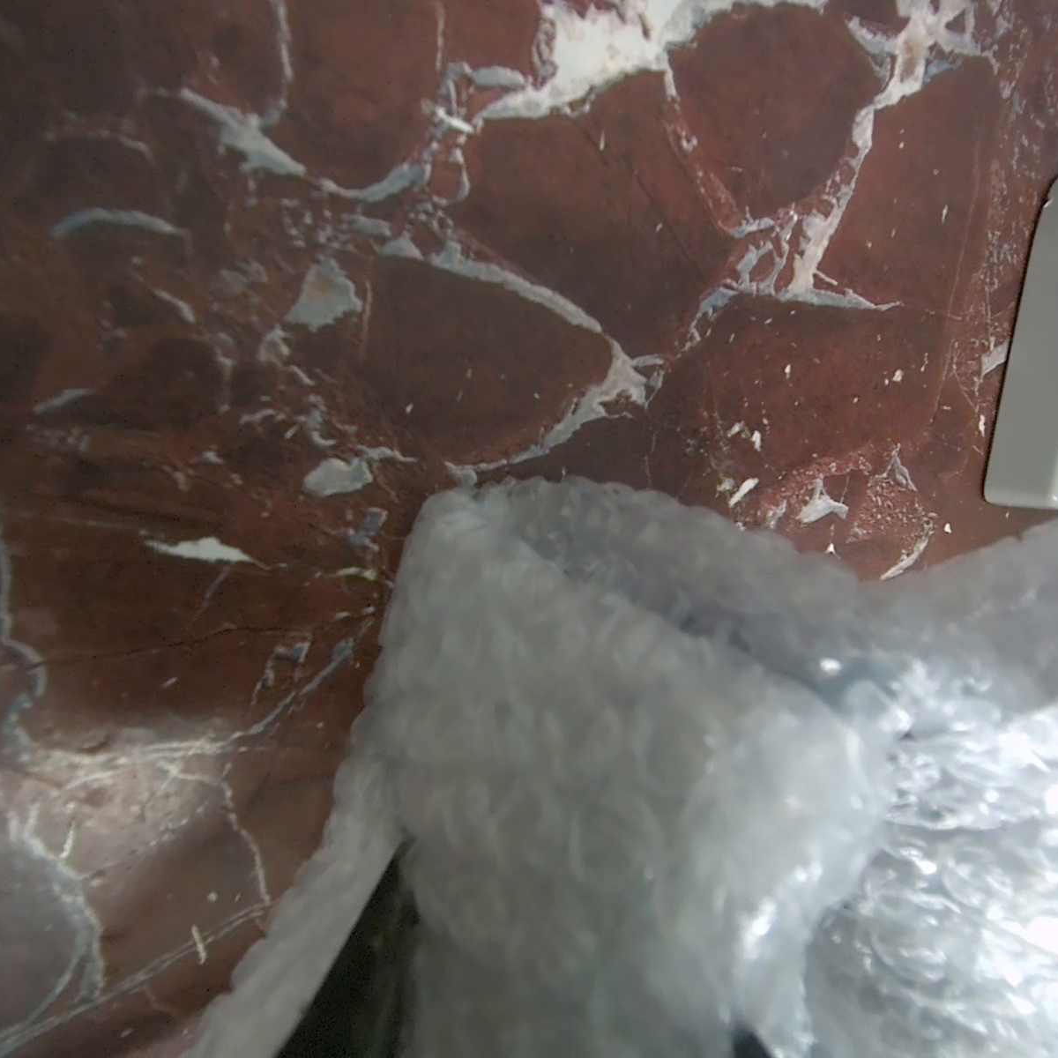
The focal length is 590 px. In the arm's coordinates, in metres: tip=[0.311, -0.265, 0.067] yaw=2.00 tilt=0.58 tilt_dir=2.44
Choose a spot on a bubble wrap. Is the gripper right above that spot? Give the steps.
Bubble wrap: pixel (645, 835)
Where the gripper would land: (405, 715)
Error right in the image ≈ 0.001 m
Error up in the image ≈ 0.024 m, after correcting for the viewing angle (in raw pixels, the point is below the landing spot)
Image right, in the arm's axes = (cos(yaw), sin(yaw)) = (cos(2.00), sin(2.00)) = (-0.416, 0.909)
Image up, in the arm's axes = (-sin(yaw), cos(yaw)) = (-0.909, -0.416)
Move = error right × image right + error up × image up = 0.001 × (-0.416, 0.909) + 0.024 × (-0.909, -0.416) = (-0.022, -0.009) m
Target = tip + move = (0.311, -0.265) + (-0.022, -0.009) = (0.289, -0.274) m
Distance to move = √((-0.022)² + (-0.009)²) = 0.024 m
Lined up (within 0.02 m)? 0.024 ≥ 0.02, so no
